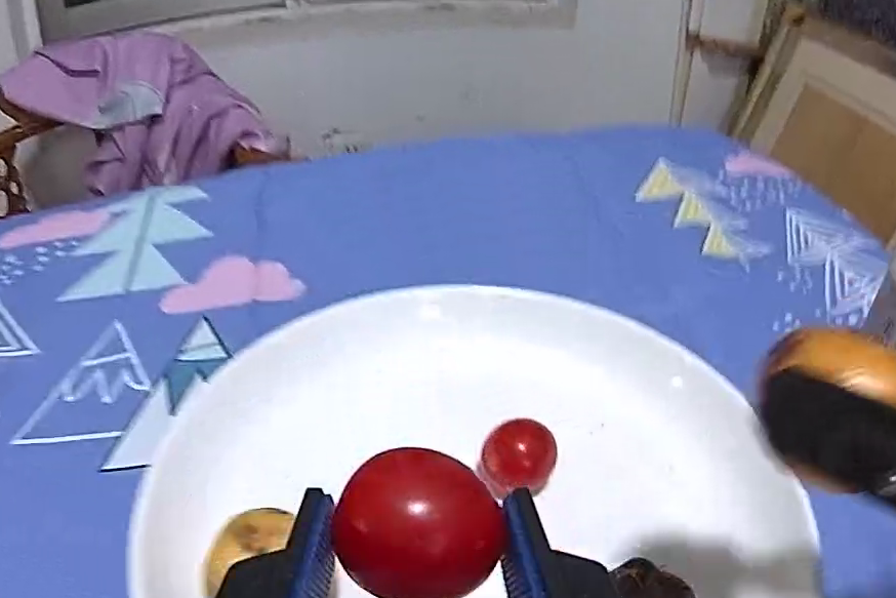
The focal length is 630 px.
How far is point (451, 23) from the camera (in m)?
1.179
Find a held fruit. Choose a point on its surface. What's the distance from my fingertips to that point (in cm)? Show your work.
Where the fingertips would meet: pixel (414, 517), depth: about 13.1 cm
Held fruit: pixel (519, 450), depth: about 24.0 cm
Ahead = object depth - fingertip depth = 24.0 - 13.1 = 10.9 cm
Right of the fingertips: about 4.0 cm
Down from the fingertips: about 0.3 cm
Total distance = sqrt(ahead^2 + right^2 + down^2) = sqrt(10.9^2 + 4.0^2 + 0.3^2) = 11.6 cm
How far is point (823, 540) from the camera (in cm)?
23.6
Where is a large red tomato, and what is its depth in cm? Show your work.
Pixel: (418, 525)
Edge pixels: (347, 484), (489, 575)
Size in the image = sqrt((489 - 347)^2 + (575 - 484)^2) = 169 px
Real size: about 3.2 cm
Depth = focal length * real size / size in the image = 630 * 3.2 / 169 = 11.9 cm
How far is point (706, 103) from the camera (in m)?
1.367
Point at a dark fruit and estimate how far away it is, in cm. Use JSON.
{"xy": [660, 589], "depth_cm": 19.5}
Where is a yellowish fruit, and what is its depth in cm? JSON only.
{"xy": [246, 539], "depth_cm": 19.3}
